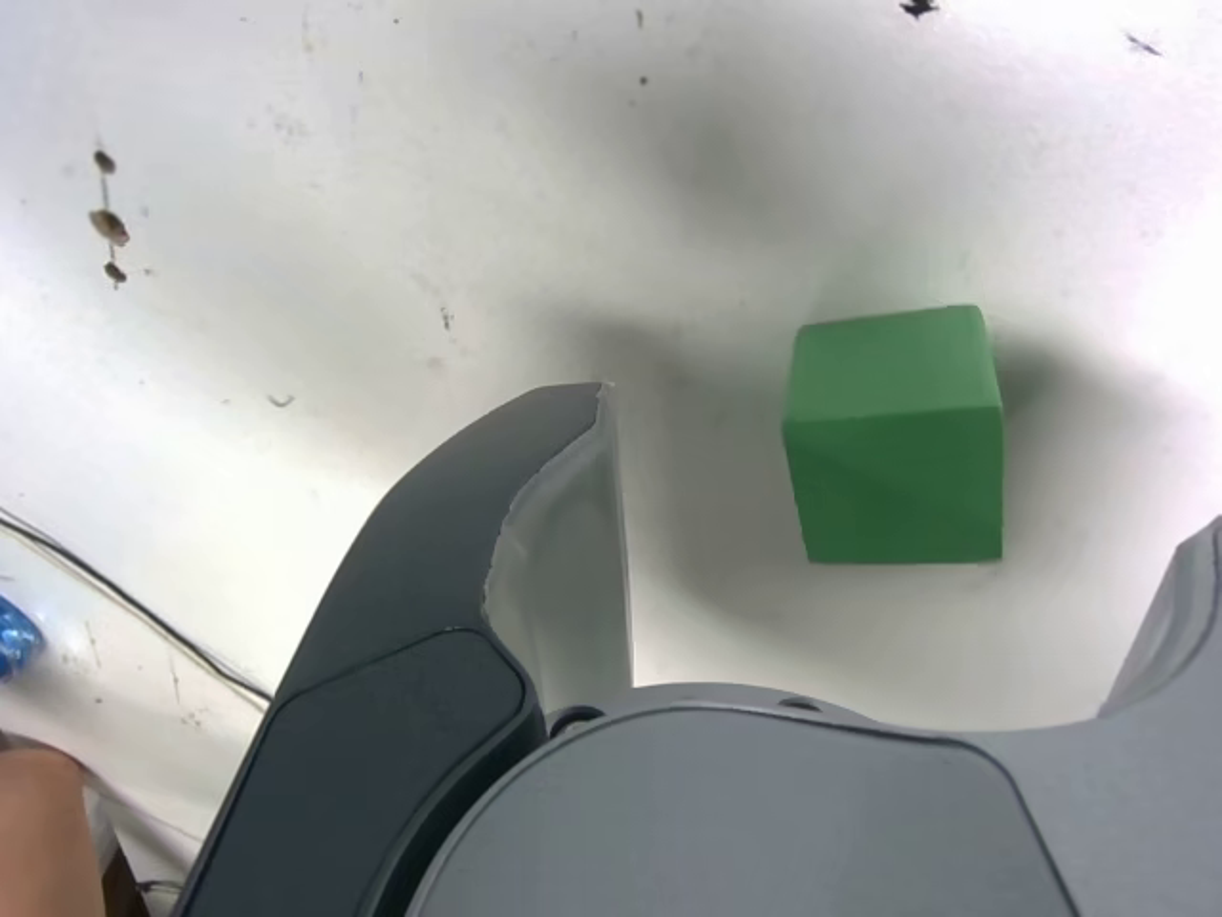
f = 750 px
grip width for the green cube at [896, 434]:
4 cm
